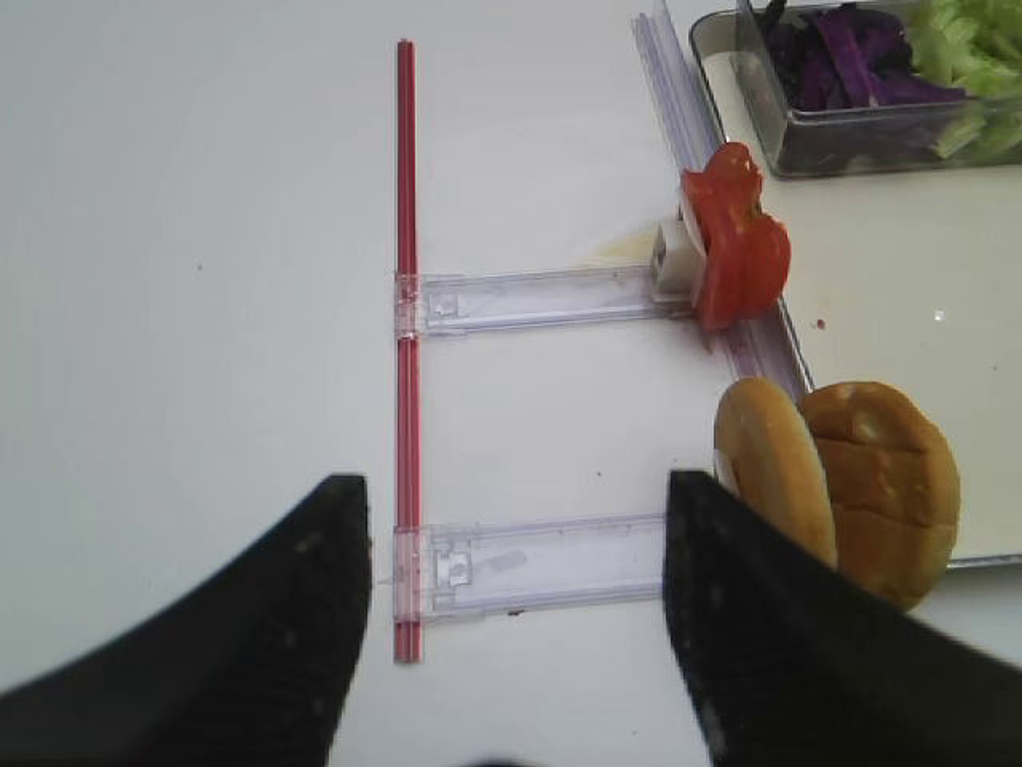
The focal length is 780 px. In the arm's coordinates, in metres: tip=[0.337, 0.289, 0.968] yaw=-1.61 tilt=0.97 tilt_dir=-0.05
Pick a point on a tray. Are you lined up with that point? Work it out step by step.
Tray: pixel (906, 264)
Spot straight below the gripper: (511, 736)
Error right in the picture: about 0.211 m
Error up in the picture: about 0.220 m
Picture right, in the arm's axes = (cos(yaw), sin(yaw)) = (cos(-1.61), sin(-1.61)) = (-0.039, -0.999)
Picture up, in the arm's axes = (-sin(yaw), cos(yaw)) = (0.999, -0.039)
Move = error right * picture right + error up * picture up = 0.211 * (-0.039, -0.999) + 0.220 * (0.999, -0.039) = (0.212, -0.219) m
New position = tip + move = (0.337, 0.289) + (0.212, -0.219) = (0.549, 0.070) m
Distance to move = sqrt(0.212^2 + (-0.219)^2) = 0.305 m
Lined up (within 0.02 m)? 0.305 >= 0.02, so no
